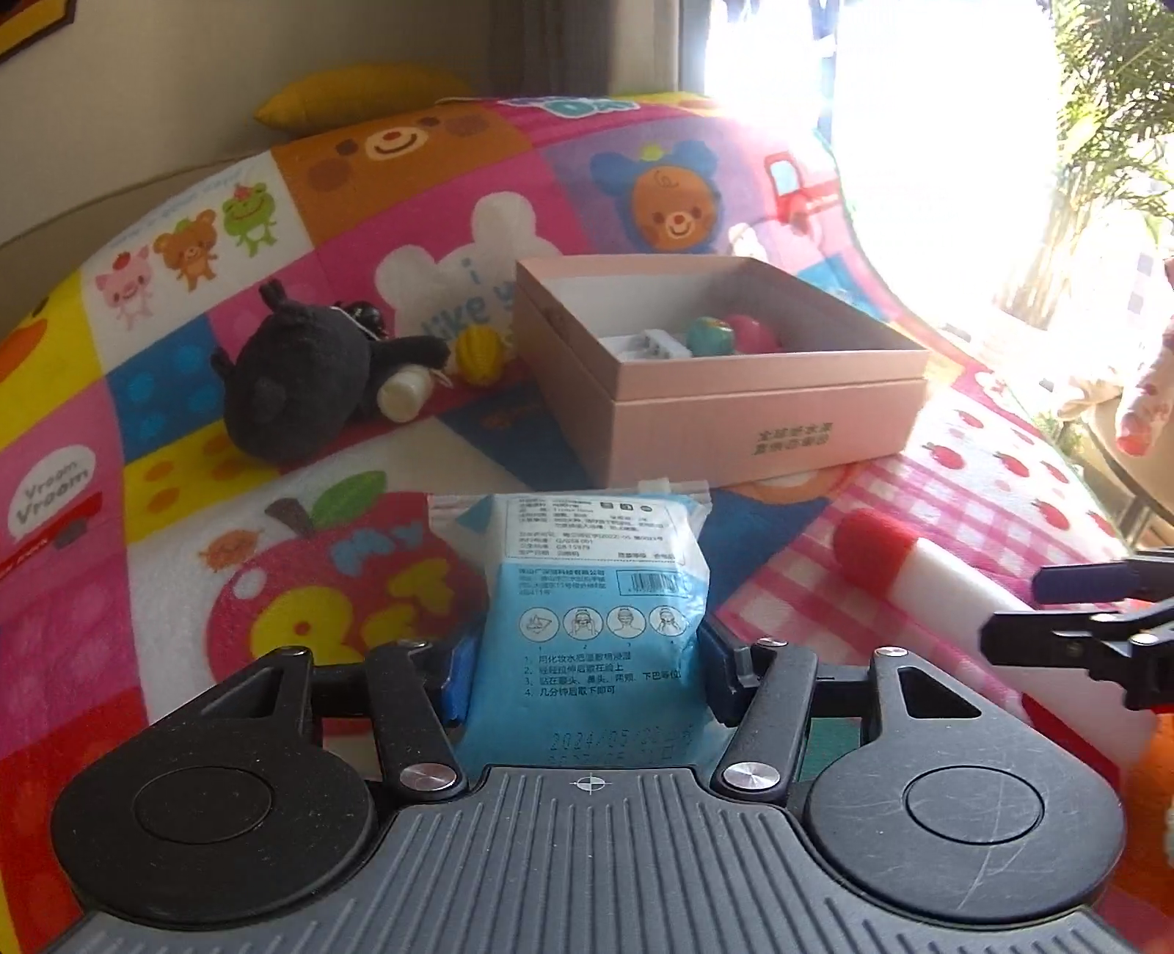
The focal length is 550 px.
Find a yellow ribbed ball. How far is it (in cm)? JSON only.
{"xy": [478, 352], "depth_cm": 32.9}
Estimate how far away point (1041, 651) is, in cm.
12.1
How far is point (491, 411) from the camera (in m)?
0.315
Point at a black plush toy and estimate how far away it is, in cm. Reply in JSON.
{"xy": [301, 382], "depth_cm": 23.6}
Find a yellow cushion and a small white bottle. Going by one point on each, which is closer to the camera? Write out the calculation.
Yellow cushion: at (360, 92), depth ≈ 70.4 cm
Small white bottle: at (403, 392), depth ≈ 29.1 cm
Comparison: 29.1 < 70.4
Closer to the camera: small white bottle
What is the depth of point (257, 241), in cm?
33.4
